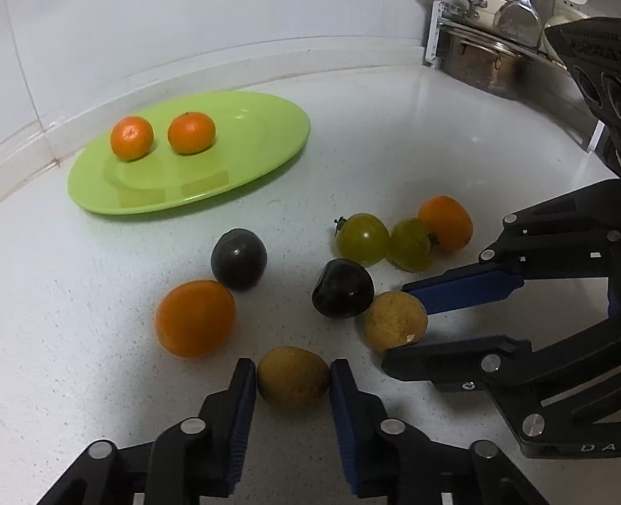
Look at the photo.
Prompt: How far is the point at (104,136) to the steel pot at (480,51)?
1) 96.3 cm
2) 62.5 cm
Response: 2)

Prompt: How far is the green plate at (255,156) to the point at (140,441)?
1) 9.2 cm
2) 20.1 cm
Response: 2)

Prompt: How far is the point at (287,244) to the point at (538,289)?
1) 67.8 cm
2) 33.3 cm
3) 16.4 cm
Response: 3)

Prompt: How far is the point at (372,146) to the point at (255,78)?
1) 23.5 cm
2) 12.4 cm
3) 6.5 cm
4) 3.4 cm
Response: 1)

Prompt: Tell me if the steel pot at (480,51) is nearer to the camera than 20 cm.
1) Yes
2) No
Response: 2)

